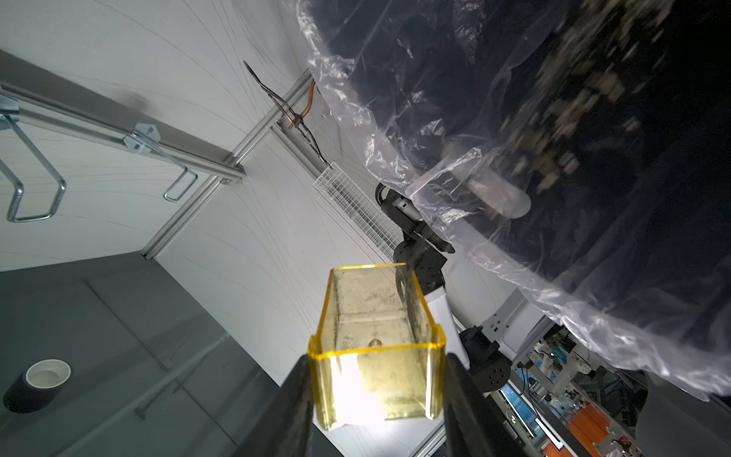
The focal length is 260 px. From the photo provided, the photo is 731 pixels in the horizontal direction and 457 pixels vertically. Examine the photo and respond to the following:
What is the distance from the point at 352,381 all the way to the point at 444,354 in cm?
3.2

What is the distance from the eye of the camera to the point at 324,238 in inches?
30.75

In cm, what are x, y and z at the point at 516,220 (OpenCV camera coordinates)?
(10.2, -0.1, 18.6)

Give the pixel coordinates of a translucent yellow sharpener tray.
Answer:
(375, 309)

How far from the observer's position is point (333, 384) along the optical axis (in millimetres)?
84

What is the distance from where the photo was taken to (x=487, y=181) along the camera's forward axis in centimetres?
19.4

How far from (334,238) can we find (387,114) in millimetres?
618

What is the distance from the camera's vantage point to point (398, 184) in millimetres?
226

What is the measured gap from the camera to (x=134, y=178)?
548mm

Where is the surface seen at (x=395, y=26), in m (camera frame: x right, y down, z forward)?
(0.012, -0.117, 0.164)

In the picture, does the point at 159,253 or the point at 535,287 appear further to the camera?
the point at 159,253

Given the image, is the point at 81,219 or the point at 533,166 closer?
the point at 533,166

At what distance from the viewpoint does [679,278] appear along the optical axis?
11.0 cm

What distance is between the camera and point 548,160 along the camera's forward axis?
0.603 feet

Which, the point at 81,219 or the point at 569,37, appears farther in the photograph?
the point at 81,219

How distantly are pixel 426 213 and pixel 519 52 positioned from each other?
12.5 centimetres

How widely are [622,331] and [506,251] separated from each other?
7.5cm

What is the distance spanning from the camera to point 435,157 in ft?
0.654
